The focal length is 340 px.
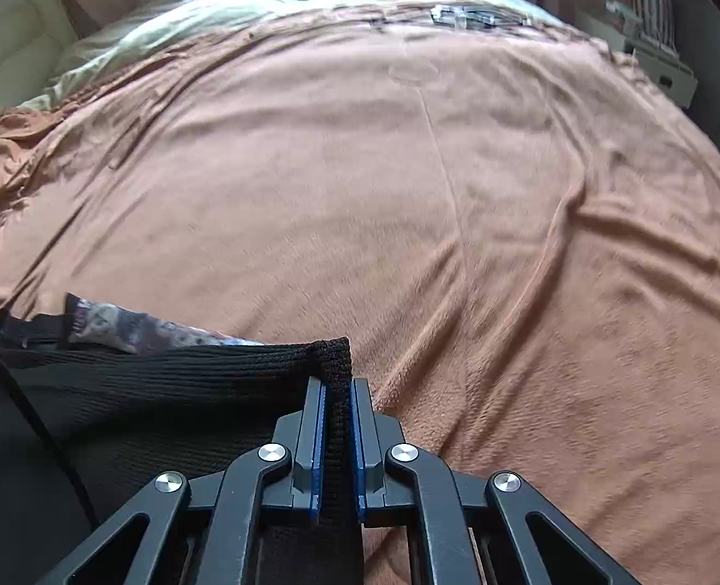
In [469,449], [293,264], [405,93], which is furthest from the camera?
[405,93]

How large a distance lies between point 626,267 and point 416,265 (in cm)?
14.0

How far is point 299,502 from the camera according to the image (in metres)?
0.06

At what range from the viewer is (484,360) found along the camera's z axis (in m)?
0.15

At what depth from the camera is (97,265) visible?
0.20 meters

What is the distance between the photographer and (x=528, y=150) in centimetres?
21.8

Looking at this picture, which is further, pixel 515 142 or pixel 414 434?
pixel 515 142

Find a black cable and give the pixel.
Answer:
[13,382]

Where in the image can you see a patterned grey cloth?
[144,331]

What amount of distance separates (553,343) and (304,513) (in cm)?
14.6

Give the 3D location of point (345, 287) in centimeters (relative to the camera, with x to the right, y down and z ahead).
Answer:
(-0.7, -0.2, 17.0)

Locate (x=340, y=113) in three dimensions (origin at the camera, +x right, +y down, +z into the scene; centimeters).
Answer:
(-1.4, -13.9, 24.0)

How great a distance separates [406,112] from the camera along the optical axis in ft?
0.79

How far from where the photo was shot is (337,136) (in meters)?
0.23

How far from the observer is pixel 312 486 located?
0.07 meters

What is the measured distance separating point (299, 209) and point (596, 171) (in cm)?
22.4

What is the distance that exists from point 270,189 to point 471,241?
0.13 meters

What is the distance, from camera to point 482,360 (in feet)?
0.50

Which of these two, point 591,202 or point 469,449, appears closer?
point 469,449
